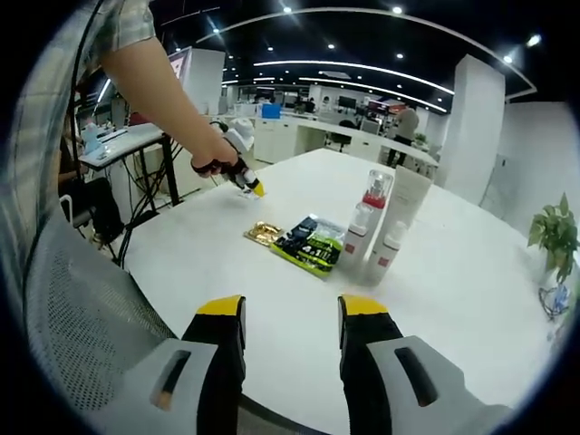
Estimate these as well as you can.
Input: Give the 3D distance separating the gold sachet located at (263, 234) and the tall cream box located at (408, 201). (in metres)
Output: 0.268 m
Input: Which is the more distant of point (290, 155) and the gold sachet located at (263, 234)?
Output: Point (290, 155)
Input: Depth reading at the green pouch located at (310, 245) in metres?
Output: 0.360 m
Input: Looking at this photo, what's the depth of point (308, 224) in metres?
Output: 0.416 m
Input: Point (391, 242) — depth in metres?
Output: 0.248 m
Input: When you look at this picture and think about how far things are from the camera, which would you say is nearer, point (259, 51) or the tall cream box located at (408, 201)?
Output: The tall cream box located at (408, 201)
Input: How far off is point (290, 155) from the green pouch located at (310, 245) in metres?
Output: 2.553 m
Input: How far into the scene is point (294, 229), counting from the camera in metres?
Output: 0.394 m
